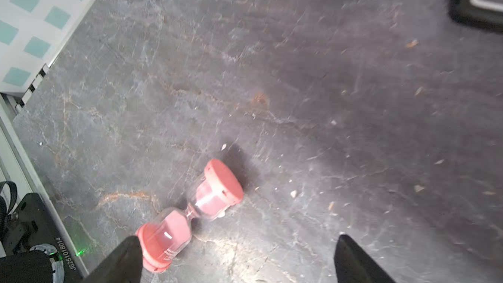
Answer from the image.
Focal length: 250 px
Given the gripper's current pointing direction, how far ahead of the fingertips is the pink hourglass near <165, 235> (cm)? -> Approx. 9.7 centimeters.
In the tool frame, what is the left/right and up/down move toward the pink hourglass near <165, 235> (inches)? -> Left: 2.8 inches and down: 4.3 inches.
